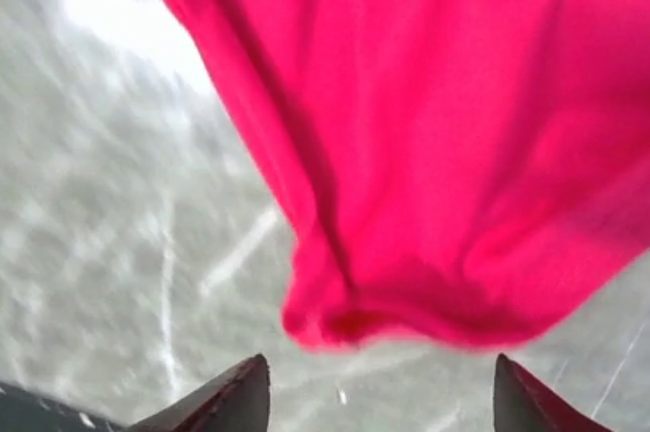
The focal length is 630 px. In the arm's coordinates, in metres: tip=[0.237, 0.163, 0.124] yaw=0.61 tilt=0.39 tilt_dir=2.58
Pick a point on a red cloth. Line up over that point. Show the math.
Red cloth: at (480, 105)
Going straight down, the gripper lands at: (433, 205)
Gap right in the image ≈ 0.016 m
Gap up in the image ≈ 0.039 m
Image right, in the arm's axes = (cos(yaw), sin(yaw)) = (cos(0.61), sin(0.61)) = (0.820, 0.573)
Image up, in the arm's axes = (-sin(yaw), cos(yaw)) = (-0.573, 0.820)
Move = gap right × image right + gap up × image up = 0.016 × (0.820, 0.573) + 0.039 × (-0.573, 0.820) = (-0.009, 0.041) m
New position = tip + move = (0.237, 0.163) + (-0.009, 0.041) = (0.228, 0.204) m
Distance to move = √((-0.009)² + 0.041²) = 0.042 m
Lined up to begin with (within 0.02 m)? 0.042 ≥ 0.02, so no
